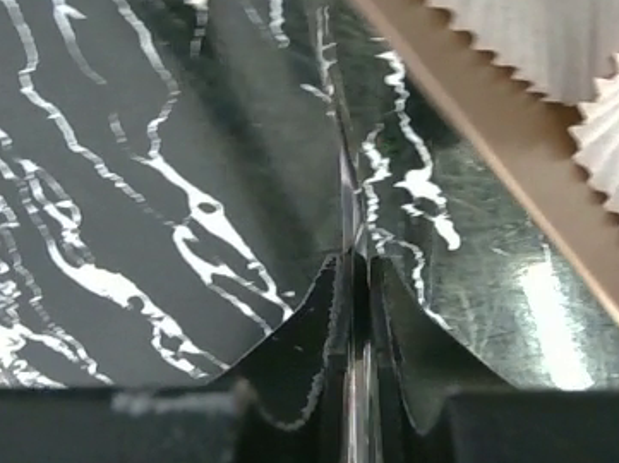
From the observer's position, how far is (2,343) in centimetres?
29.6

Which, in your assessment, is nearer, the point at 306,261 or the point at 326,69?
the point at 326,69

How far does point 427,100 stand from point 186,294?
11.6cm

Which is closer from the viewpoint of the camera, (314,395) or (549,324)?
(314,395)

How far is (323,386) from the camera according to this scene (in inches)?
3.09

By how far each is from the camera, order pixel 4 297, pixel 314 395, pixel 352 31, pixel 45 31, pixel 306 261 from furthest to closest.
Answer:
pixel 4 297 > pixel 306 261 > pixel 45 31 > pixel 352 31 > pixel 314 395

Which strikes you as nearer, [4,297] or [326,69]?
[326,69]

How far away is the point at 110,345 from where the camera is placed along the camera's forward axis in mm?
269

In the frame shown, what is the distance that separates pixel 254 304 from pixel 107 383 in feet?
0.329

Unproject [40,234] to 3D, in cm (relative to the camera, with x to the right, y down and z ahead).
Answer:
(-9.1, 0.1, 23.7)

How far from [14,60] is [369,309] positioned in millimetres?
136

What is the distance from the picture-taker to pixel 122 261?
0.231 metres

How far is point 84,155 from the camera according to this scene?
0.204m

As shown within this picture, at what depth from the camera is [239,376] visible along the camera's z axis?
0.277 ft

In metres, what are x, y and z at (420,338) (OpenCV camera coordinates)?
(0.016, 0.015, 0.095)

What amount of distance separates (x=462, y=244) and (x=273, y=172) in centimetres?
5.4

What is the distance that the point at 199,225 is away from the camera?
0.207 m

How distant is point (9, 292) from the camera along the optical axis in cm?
26.8

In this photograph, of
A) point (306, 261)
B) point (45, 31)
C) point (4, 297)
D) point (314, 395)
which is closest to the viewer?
point (314, 395)

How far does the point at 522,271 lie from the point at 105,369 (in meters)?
0.179

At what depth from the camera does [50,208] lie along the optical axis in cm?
22.6

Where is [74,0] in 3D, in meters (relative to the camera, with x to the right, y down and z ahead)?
(-0.059, -0.058, 0.170)

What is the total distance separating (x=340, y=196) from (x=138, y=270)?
0.086m
